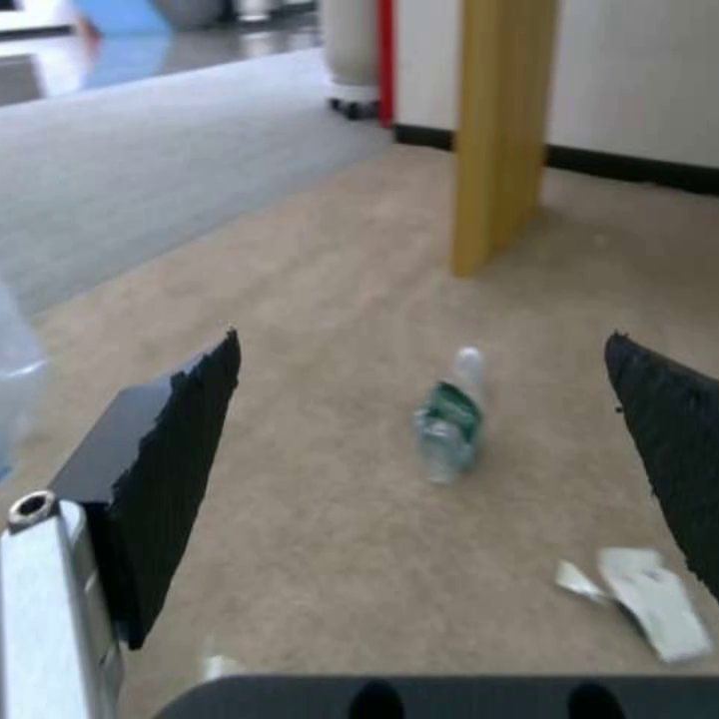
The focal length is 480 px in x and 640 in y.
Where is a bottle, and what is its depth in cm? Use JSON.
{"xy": [450, 415], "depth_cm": 51.5}
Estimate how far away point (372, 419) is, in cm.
59.4
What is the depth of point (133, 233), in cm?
112.3
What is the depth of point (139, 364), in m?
0.71
